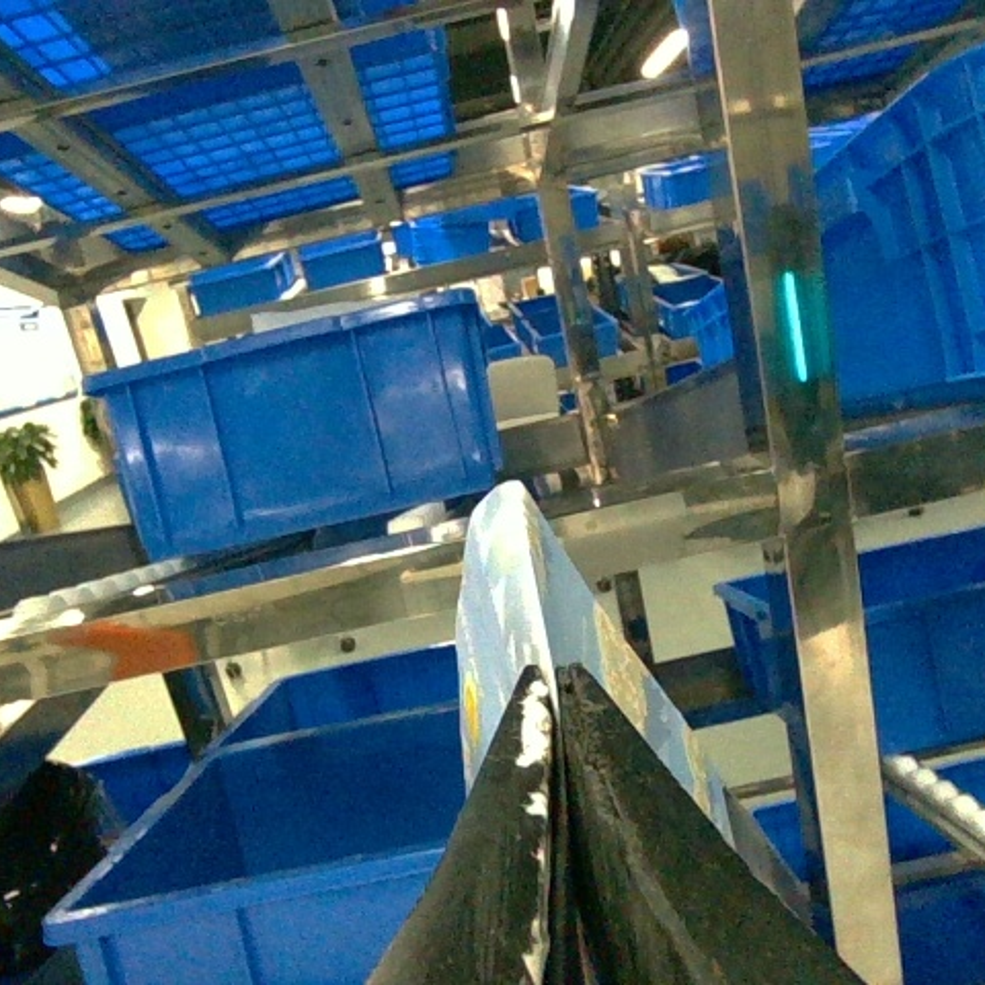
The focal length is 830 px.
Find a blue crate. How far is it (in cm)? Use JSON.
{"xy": [327, 421], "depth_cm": 72.5}
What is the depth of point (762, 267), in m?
0.385
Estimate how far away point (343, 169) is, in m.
0.872
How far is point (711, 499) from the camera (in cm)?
41.9
